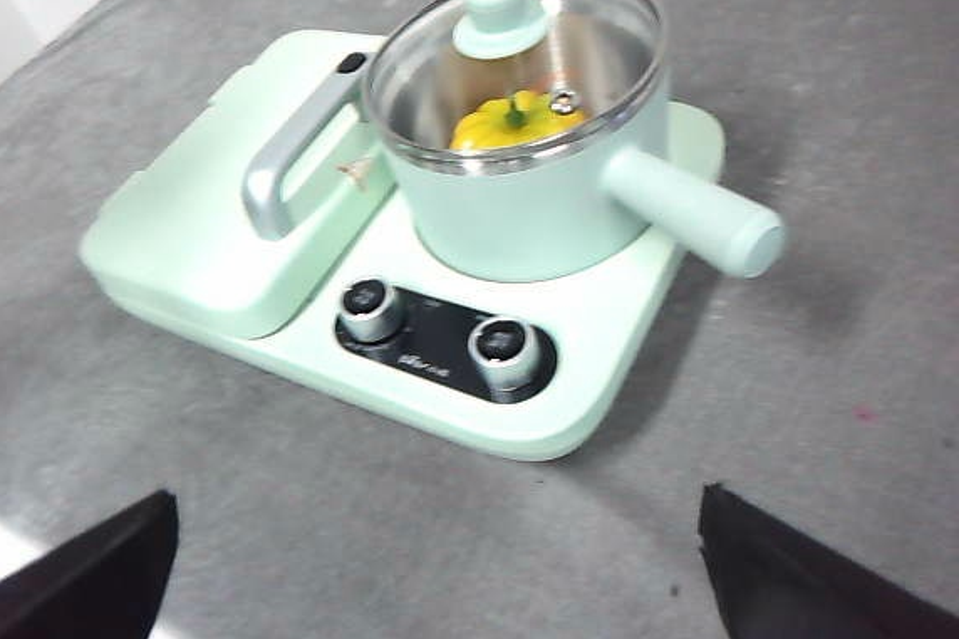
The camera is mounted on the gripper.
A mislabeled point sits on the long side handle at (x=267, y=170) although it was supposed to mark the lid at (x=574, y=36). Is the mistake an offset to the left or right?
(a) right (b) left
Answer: b
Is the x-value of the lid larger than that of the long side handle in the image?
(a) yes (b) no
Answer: a
